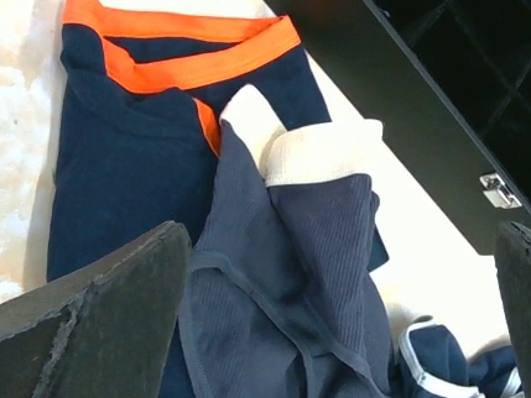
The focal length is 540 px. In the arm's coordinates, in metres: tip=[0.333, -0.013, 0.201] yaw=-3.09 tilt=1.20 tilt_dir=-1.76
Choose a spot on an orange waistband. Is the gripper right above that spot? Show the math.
Orange waistband: at (263, 37)
Spot straight below the gripper: (166, 273)
Offset right in the image: about 0.042 m
Offset up in the image: about 0.150 m
Image right, in the arm's axes = (cos(yaw), sin(yaw)) = (cos(-3.09), sin(-3.09)) = (-0.999, -0.052)
Image up, in the arm's axes = (-sin(yaw), cos(yaw)) = (0.052, -0.999)
Move = offset right * image right + offset up * image up = 0.042 * (-0.999, -0.052) + 0.150 * (0.052, -0.999) = (-0.034, -0.152) m
Goal = tip + move = (0.333, -0.013) + (-0.034, -0.152) = (0.299, -0.165) m
Distance to move = sqrt((-0.034)^2 + (-0.152)^2) = 0.156 m
Lined up (within 0.02 m)? 0.156 >= 0.02, so no
